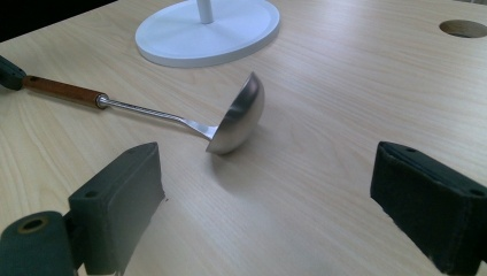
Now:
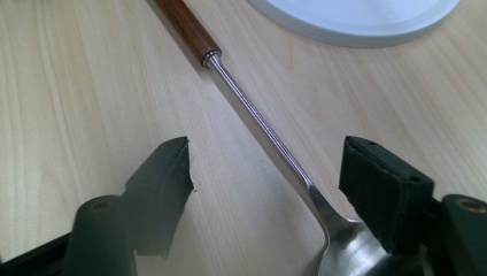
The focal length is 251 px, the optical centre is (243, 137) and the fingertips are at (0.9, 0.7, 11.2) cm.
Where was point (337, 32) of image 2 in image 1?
[214, 56]
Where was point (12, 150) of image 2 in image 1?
[14, 186]
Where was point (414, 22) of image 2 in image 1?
[257, 37]
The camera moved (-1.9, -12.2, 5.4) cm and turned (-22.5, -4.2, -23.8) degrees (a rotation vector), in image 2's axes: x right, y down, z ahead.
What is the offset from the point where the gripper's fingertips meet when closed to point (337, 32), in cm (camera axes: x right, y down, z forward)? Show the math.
Same point in image 1: (214, 56)
Lens distortion: small
With the camera's turn undone = (214, 56) rotated by (22.5, 4.2, 23.8) degrees = (295, -76)
Parallax in y = -76 - 32 = -108 px
Pixels from centre = -76 - 137 = -213 px
Depth = (focal length · move down - pixels from centre · move ahead) / parallax = (251 · (-12.2) - (-213) · 5.4) / (-108) = (-3062.2 - (-1150.2)) / (-108) = -1912 / (-108) = 17.7 cm
Right of the camera = (x - centre x) · depth / focal length = (337 - 243) · 17.7 / 251 = 6.6 cm
Down from the camera = (y - centre y) · depth / focal length = (32 - 137) · 17.7 / 251 = -7.4 cm
Offset = (right, down, depth) - fingertips = (6.6, -7.4, 17.7) - (0.9, 0.7, 11.2) = (5.7, -8.1, 6.5) cm
Would closing now pinch that exact spot? no
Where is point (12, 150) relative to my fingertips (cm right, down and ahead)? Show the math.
Same point in image 1: (14, 186)
Lens distortion: small
With the camera's turn undone = (14, 186) rotated by (22.5, 4.2, 23.8) degrees = (50, -6)
Parallax in y = -6 - 150 = -156 px
Pixels from centre = -6 - 137 = -143 px
Depth = (focal length · move down - pixels from centre · move ahead) / parallax = (251 · (-12.2) - (-143) · 5.4) / (-156) = (-3062.2 - (-772.2)) / (-156) = -2290 / (-156) = 14.7 cm
Right of the camera ≈ -13.7 cm
Down from the camera ≈ 0.7 cm
Offset = (right, down, depth) - fingertips = (-13.7, 0.7, 14.7) - (0.9, 0.7, 11.2) = (-14.6, 0.0, 3.5) cm
Would closing now pinch that exact spot? no
